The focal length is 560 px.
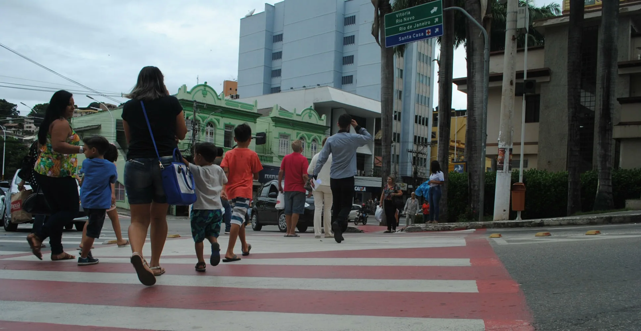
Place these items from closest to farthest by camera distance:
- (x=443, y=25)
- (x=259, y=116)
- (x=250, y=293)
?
(x=250, y=293), (x=443, y=25), (x=259, y=116)

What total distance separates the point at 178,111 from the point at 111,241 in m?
5.03

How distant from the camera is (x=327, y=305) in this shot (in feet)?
12.2

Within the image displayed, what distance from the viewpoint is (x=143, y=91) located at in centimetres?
484

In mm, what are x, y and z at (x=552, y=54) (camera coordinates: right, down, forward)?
(10485, -5014, 25250)

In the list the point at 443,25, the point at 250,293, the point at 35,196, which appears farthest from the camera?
the point at 443,25

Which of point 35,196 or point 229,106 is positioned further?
point 229,106

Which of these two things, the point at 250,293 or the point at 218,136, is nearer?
the point at 250,293

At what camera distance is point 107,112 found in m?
48.9

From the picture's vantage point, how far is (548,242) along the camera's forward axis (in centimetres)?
698

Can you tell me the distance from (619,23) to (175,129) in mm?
24575

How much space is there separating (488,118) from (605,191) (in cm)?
1137

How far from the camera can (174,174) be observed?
4.71 m

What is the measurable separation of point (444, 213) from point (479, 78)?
15.9 feet

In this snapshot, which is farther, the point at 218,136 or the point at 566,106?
the point at 218,136

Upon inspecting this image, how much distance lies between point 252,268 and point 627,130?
1797 cm

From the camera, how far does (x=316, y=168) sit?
361 inches

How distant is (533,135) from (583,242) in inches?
803

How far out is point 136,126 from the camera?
4.81m

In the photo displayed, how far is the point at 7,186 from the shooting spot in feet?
68.5

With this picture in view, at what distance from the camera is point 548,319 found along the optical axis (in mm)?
3146

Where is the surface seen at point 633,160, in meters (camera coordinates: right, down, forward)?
(10.82, -0.17, 19.36)

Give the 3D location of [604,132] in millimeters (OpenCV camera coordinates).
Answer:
(8145, -955, 16047)
